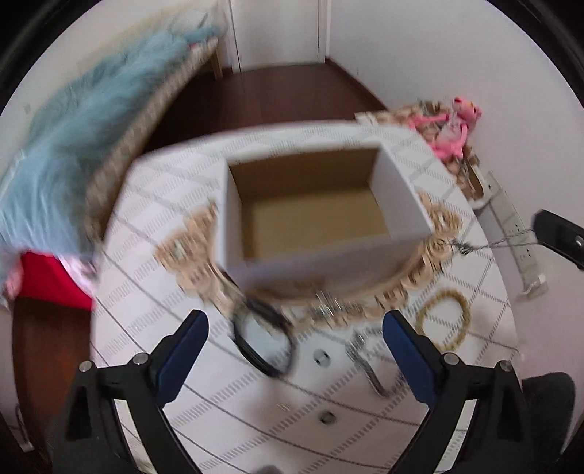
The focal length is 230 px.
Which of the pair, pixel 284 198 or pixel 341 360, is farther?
pixel 284 198

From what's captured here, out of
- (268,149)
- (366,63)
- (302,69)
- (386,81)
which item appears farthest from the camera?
(302,69)

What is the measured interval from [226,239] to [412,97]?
45.79 inches

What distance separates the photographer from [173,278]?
0.759 feet

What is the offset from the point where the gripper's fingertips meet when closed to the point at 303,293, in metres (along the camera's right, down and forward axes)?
(0.010, 0.011, 0.091)

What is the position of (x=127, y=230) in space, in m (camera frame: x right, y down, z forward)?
(-0.247, -0.026, 0.266)

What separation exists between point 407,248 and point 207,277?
20.7cm

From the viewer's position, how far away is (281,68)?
1.648 metres

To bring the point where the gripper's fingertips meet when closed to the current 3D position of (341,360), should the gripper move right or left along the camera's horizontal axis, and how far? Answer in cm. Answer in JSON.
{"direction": "right", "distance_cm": 4.5}

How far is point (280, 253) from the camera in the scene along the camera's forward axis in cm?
24.1

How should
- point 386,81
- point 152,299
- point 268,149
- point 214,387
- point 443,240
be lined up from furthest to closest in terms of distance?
point 386,81
point 268,149
point 443,240
point 152,299
point 214,387

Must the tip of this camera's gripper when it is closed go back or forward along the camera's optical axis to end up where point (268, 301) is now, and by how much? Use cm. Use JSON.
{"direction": "forward", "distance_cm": 8.8}

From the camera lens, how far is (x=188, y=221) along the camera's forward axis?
0.879 ft

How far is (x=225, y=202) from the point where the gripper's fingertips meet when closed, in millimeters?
114

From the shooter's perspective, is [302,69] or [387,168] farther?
[302,69]

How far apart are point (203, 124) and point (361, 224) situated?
4.422ft

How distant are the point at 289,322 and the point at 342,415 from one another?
0.109m

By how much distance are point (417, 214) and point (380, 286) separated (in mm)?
84

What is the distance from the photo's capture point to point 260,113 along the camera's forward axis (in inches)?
46.63

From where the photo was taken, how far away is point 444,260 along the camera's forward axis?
0.761 feet

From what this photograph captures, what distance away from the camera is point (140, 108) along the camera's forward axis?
45.9 centimetres

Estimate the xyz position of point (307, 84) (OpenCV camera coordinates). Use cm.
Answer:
(10.7, -126.9, 140.2)

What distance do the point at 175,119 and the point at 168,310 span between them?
1590 mm

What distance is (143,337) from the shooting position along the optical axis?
19.8cm

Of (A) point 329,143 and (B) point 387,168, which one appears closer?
(B) point 387,168

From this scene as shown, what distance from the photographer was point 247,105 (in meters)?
1.252

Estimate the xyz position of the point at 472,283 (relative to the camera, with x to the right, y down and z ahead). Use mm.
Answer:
(227, 45, 215)
